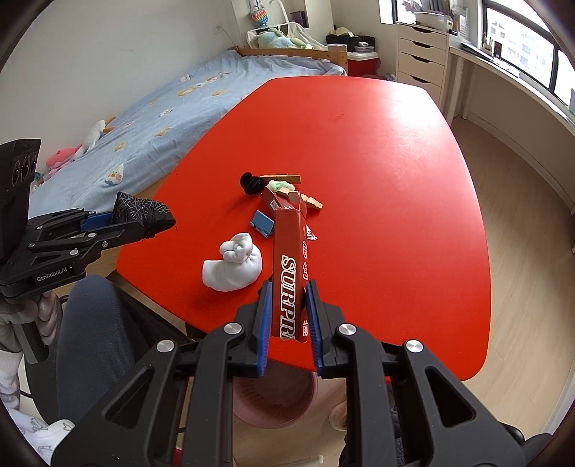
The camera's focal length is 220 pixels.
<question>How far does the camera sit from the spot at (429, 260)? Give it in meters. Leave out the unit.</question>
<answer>0.21</answer>
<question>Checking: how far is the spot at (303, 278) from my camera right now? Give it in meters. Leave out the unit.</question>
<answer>0.12</answer>
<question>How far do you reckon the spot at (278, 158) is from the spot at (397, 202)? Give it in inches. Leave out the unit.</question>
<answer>8</answer>
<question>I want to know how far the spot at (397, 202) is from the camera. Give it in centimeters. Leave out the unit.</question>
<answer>26</answer>
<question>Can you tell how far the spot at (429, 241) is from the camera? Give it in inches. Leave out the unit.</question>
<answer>9</answer>
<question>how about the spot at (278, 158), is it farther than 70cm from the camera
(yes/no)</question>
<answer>No.</answer>
